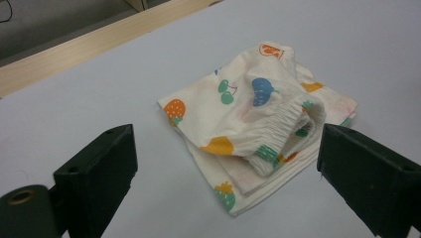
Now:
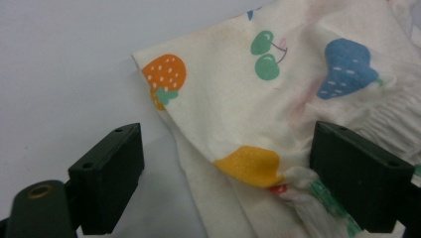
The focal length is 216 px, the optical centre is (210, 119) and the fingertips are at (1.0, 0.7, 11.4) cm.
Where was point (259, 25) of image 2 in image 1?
[221, 77]
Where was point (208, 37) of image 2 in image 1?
[194, 87]
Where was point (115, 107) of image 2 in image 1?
[151, 129]
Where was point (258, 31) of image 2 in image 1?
[221, 80]
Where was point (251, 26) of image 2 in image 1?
[217, 78]
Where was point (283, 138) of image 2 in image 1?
[239, 127]
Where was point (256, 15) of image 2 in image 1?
[219, 72]
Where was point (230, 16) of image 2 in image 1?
[206, 74]
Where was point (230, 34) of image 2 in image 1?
[206, 84]
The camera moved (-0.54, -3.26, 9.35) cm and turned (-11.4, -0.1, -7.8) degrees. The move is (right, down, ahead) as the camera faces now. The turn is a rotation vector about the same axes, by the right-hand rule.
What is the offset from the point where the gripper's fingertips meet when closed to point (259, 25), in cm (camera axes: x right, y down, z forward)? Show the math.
Match in image 1: (221, 77)
Lens distortion: small
With the camera's turn undone = (221, 77) rotated by (11.4, 0.1, 7.8) degrees = (231, 32)
Disparity in x = 231 - 259 = -28 px
Pixels from centre = 231 - 210 = 21 px
Depth = (focal length × move right - pixels from centre × move ahead) / disparity = (216 × (-0.54) - 21 × 9.35) / (-28) = (-116.64 - 196.35) / (-28) = -312.99 / (-28) = 11.2 cm
Right of the camera = (x - centre x) × depth / focal length = (259 - 210) × 11.2 / 216 = 2.5 cm
Down from the camera = (y - centre y) × depth / focal length = (25 - 119) × 11.2 / 216 = -4.9 cm
Offset = (right, down, depth) - fingertips = (2.5, -4.9, 11.2) - (1.0, 0.7, 11.4) = (1.5, -5.6, -0.2) cm
If I closed now, would that point be between the fingertips? no
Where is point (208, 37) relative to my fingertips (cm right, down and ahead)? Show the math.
Match in image 1: (194, 87)
Lens distortion: small
With the camera's turn undone = (194, 87) rotated by (11.4, 0.1, 7.8) degrees = (201, 39)
Disparity in x = 201 - 208 = -7 px, too small to triangulate
Depth ≈ 10.7 cm
Right of the camera = (x - centre x) × depth / focal length = (208 - 210) × 10.7 / 216 = -0.1 cm
Down from the camera = (y - centre y) × depth / focal length = (37 - 119) × 10.7 / 216 = -4.1 cm
Offset = (right, down, depth) - fingertips = (-0.1, -4.1, 10.7) - (1.0, 0.7, 11.4) = (-1.1, -4.8, -0.7) cm
If I closed now, would that point be between the fingertips? no
